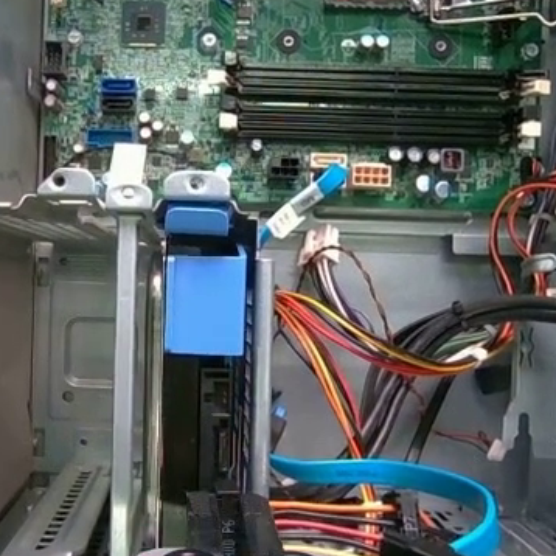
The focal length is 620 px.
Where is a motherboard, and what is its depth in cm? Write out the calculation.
Location: (255, 41)
Endpoints: (46, 51), (540, 58)
Size in pixels = sqrt((540 - 46)^2 + (58 - 51)^2) = 494 px
Physical size: about 24.3 cm
Distance = focal length * physical size / size in pixels = 620 * 24.3 / 494 = 30.5 cm
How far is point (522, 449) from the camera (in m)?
0.31
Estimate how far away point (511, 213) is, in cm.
28.7
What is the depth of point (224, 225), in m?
0.16
